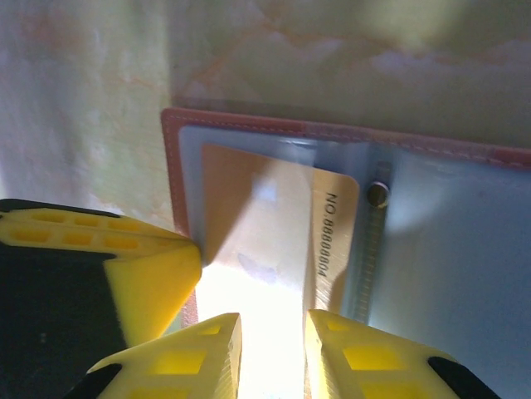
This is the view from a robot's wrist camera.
### Along the line the hand is pointing, how far ahead of the fingertips does the tan credit card @ [266, 236] lie?
2.2 cm

### How far do the fingertips need to slide left or right to match up with the tan credit card @ [266, 236]?
left: 0.2 cm

### For alignment with the card holder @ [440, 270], how should the TCP move across and up or down in its own frame?
right: 4.2 cm and up: 2.2 cm

